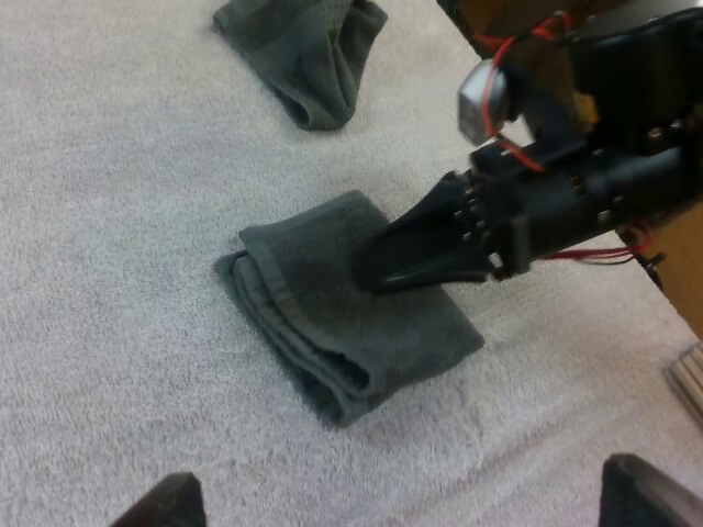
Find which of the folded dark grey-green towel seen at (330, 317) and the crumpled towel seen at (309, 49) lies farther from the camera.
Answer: crumpled towel
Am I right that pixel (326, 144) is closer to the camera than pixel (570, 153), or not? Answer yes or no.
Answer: No
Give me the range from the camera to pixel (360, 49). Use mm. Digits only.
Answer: 524
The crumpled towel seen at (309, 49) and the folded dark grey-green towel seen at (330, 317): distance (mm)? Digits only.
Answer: 225
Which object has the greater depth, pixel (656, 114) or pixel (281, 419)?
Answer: pixel (281, 419)
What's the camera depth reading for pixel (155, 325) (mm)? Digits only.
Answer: 359
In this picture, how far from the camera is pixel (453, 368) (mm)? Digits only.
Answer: 433
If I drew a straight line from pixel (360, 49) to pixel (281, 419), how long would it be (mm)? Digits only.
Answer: 304
